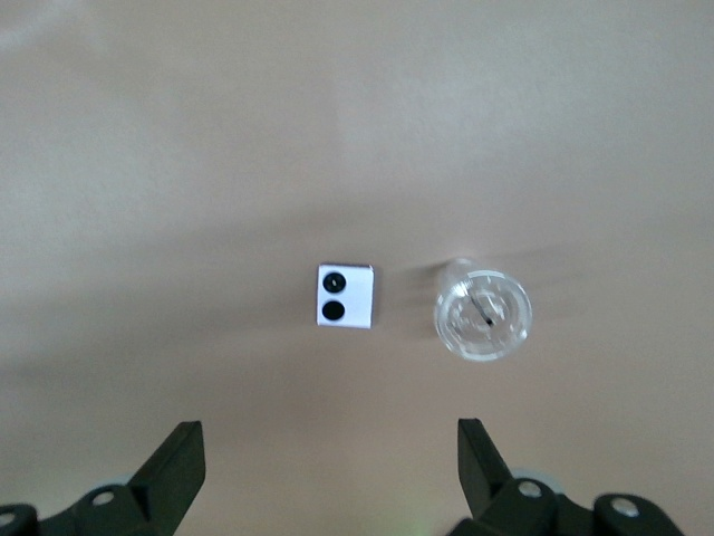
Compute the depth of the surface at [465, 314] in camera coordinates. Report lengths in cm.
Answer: roughly 45.2 cm
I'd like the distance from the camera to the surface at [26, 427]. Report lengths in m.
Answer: roughly 0.693 m
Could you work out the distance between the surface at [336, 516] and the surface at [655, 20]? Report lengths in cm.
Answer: roughly 80.6 cm
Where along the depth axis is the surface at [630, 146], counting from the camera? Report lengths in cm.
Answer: roughly 52.5 cm
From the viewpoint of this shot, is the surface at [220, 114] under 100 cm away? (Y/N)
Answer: Y
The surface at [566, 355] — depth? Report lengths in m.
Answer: roughly 0.598 m
